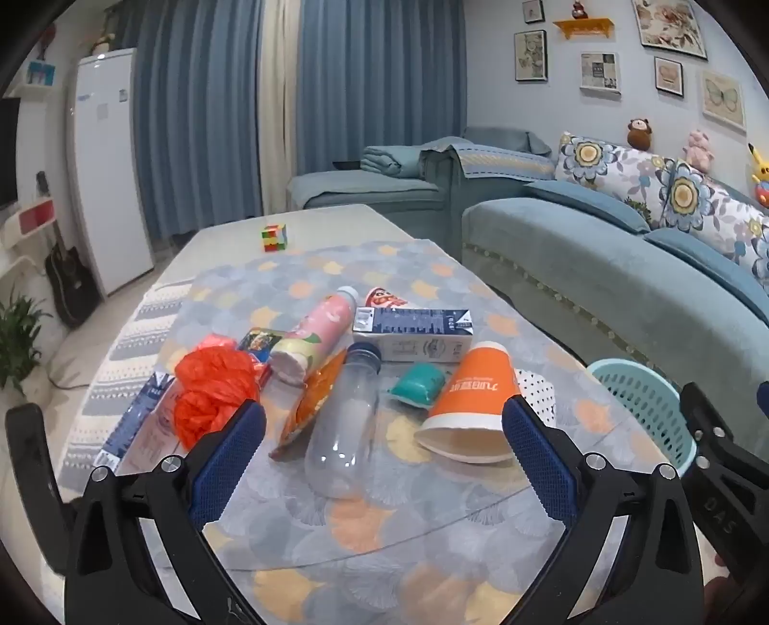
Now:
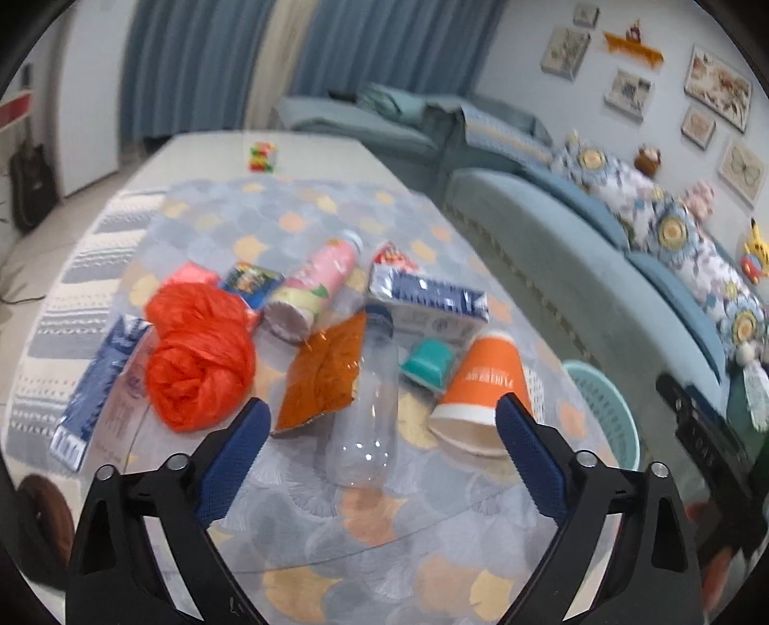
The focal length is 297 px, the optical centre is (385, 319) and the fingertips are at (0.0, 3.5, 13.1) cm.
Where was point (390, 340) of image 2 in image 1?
[376, 369]
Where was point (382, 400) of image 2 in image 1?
[357, 417]
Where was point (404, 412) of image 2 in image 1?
[395, 432]
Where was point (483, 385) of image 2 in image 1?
[465, 393]
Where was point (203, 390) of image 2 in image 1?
[215, 423]
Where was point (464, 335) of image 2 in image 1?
[457, 354]
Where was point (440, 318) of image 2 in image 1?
[426, 342]
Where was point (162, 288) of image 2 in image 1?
[188, 354]
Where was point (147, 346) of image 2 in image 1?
[174, 394]
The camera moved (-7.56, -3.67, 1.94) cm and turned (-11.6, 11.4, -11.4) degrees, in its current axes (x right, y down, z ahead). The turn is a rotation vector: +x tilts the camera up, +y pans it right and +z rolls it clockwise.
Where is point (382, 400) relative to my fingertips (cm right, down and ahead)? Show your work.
Same point in image 1: (357, 417)
Lens distortion: small
Corrected for the turn = (357, 417) rotated by (11.6, -11.4, 11.4) degrees = (285, 343)
Shift in x = 285 - 382 = -97 px
Pixels from centre = 285 - 385 = -100 px
Depth = (focal length × move right - pixels from centre × move ahead) / shift = (297 × (-7.56) - (-100) × 1.94) / (-97) = (-2245.32 - (-194)) / (-97) = -2051.32 / (-97) = 21.1 cm
Right of the camera ≈ -0.2 cm
Down from the camera ≈ 6.0 cm
From the fingertips = (right, down, depth) - fingertips = (-0.2, 6.0, 21.1) - (0.0, 3.5, 13.1) = (-0.2, 2.5, 8.0) cm
Would closing now pinch that exact spot? no
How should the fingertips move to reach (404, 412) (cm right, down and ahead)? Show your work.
Same point in image 1: (395, 432)
Lens distortion: small
Corrected for the turn = (395, 432) rotated by (11.6, -11.4, 11.4) degrees = (321, 363)
Shift in x = 321 - 404 = -83 px
Pixels from centre = 321 - 385 = -64 px
Depth = (focal length × move right - pixels from centre × move ahead) / shift = (297 × (-7.56) - (-64) × 1.94) / (-83) = (-2245.32 - (-124.16)) / (-83) = -2121.16 / (-83) = 25.6 cm
Right of the camera ≈ 1.7 cm
Down from the camera ≈ 8.4 cm
From the fingertips = (right, down, depth) - fingertips = (1.7, 8.4, 25.6) - (0.0, 3.5, 13.1) = (1.7, 4.9, 12.5) cm
Would closing now pinch that exact spot? no
